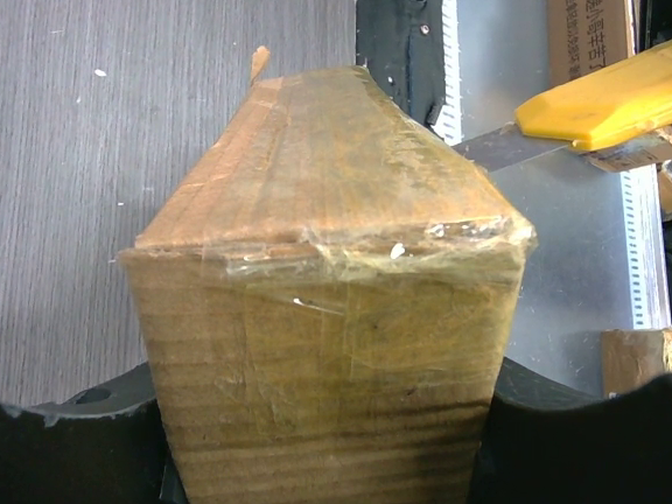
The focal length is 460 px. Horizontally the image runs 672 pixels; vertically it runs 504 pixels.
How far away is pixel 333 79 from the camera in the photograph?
0.510 feet

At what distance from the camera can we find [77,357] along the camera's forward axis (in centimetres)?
25.3

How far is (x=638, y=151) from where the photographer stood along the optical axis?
1.789ft

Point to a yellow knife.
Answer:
(624,91)

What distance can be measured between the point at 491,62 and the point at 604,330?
1.140 feet

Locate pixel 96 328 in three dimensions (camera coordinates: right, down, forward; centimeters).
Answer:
(-13.6, 4.3, 26.0)

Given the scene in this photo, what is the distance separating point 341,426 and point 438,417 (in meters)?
0.015

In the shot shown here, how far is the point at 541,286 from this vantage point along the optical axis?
1.641 ft

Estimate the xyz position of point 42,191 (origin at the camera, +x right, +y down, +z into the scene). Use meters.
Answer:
(-0.162, -0.033, 0.254)

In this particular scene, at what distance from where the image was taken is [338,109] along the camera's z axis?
114 mm

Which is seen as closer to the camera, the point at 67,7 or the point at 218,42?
the point at 67,7

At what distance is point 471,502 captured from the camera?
7.7 cm

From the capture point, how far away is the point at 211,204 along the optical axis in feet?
0.217

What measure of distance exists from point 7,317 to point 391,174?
24.9 centimetres

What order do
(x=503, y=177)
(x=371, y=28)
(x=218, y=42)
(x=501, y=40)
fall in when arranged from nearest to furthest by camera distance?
(x=218, y=42)
(x=371, y=28)
(x=503, y=177)
(x=501, y=40)

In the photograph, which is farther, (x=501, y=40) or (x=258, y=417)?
(x=501, y=40)

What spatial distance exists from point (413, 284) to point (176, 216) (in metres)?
0.033

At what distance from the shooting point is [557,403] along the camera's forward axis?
68 mm
